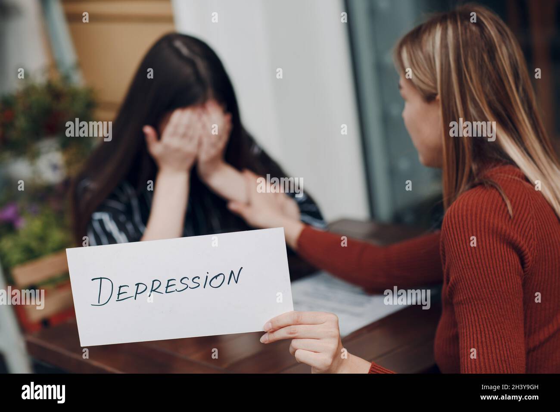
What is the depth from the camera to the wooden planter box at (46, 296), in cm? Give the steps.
Opposite edges: (32, 260), (53, 325)
Actual size across the view ~ 22.2 cm
Size in the image = sqrt((53 - 32)**2 + (325 - 260)**2) = 68 px
Focal length ~ 550 px
Depth = focal length * actual size / size in the image = 550 * 22.2 / 68 = 179.6 cm
